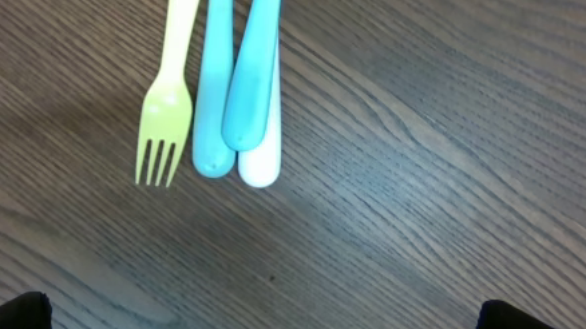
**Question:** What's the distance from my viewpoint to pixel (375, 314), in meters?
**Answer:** 0.235 meters.

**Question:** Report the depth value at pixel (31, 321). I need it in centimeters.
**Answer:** 8.4 centimeters.

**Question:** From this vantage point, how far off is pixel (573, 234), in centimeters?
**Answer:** 24.6 centimeters.

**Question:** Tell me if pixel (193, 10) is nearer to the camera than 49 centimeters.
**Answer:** Yes.

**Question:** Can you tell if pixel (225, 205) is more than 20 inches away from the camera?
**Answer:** No.

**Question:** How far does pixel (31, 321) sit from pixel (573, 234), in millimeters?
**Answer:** 262 millimeters.

